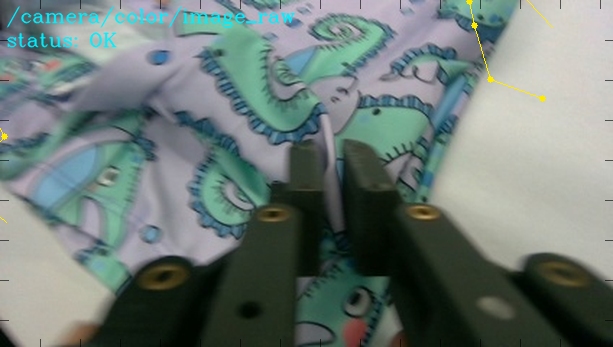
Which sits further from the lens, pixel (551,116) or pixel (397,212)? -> pixel (551,116)
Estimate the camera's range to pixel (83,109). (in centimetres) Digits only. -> 14.8
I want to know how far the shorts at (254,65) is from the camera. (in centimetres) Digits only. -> 13.2
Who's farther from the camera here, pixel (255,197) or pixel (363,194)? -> pixel (255,197)
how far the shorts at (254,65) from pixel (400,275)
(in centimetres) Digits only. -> 10.2
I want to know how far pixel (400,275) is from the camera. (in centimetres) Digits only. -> 6.8
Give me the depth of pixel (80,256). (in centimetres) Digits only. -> 11.1
